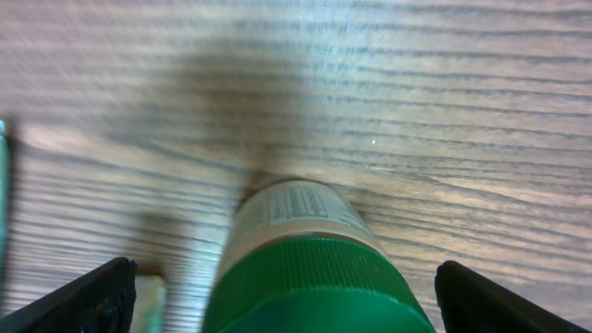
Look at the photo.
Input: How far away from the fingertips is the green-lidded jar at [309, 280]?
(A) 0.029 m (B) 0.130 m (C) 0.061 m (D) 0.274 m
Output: (A)
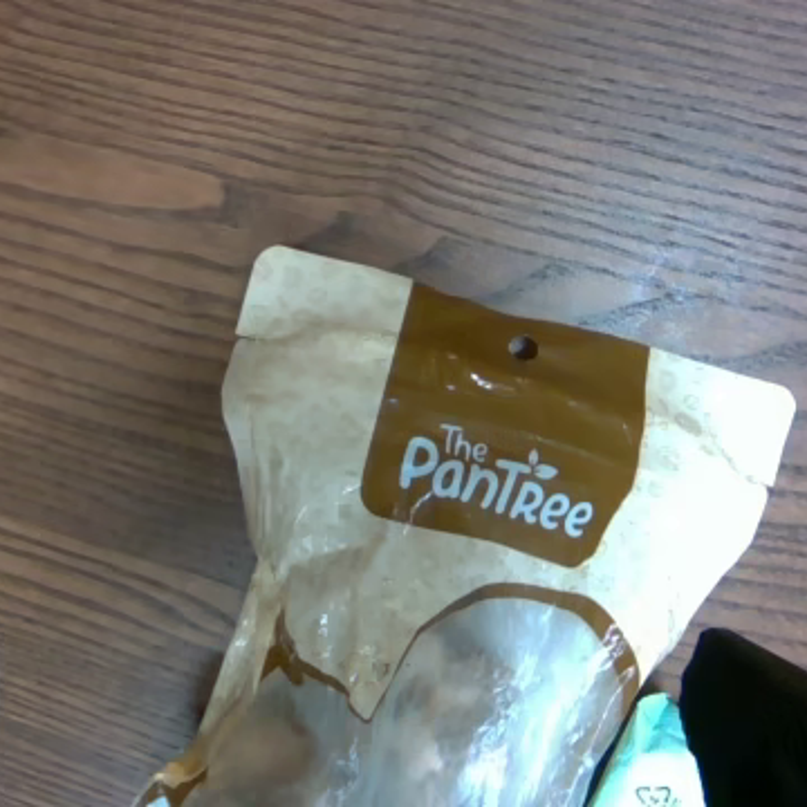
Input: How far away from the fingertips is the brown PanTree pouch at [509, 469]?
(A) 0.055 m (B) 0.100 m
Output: (B)
